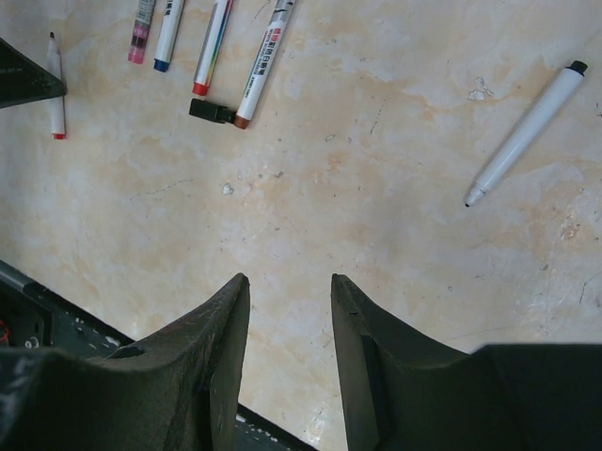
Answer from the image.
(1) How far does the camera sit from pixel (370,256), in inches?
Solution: Roughly 9.3 in from the viewpoint.
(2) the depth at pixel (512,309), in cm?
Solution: Its depth is about 20.8 cm.
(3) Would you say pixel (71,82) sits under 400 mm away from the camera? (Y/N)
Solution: Y
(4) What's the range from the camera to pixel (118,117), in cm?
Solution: That's 29.8 cm.
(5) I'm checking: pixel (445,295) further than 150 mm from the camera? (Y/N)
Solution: Y
